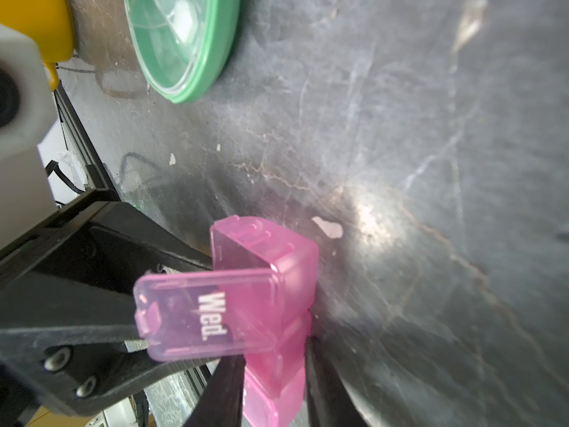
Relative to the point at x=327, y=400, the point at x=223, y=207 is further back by 0.057 metres.
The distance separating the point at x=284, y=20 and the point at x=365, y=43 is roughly 0.028 metres.
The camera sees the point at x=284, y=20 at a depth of 0.071 metres.
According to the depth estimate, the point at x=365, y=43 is 0.059 metres from the camera.
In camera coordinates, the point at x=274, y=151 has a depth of 0.087 metres.
